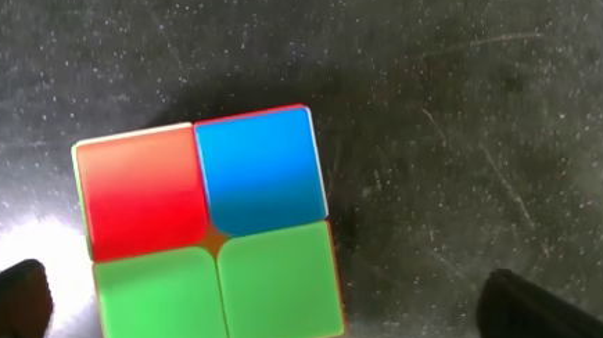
The alignment correction needed for the cube seen at (205, 237) in the end effector's frame is 1.3 centimeters left and 0.9 centimeters up.
